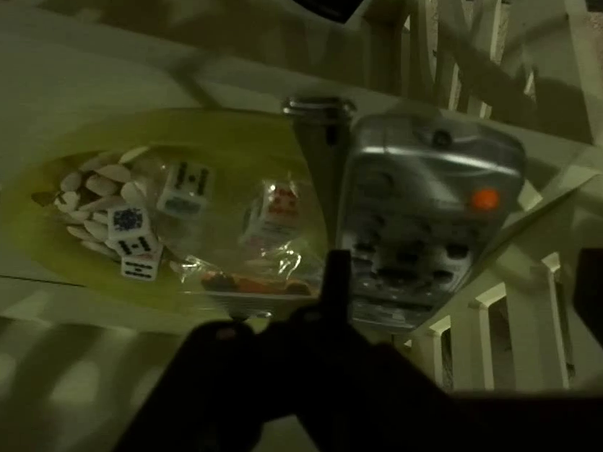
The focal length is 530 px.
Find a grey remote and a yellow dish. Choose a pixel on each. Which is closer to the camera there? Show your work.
Grey remote: at (420, 216), depth ≈ 15.1 cm
Yellow dish: at (70, 266), depth ≈ 24.7 cm
Compare the depths: 15.1 < 24.7
Answer: grey remote
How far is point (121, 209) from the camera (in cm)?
20.9
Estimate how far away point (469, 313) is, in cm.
29.4
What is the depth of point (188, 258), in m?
0.24
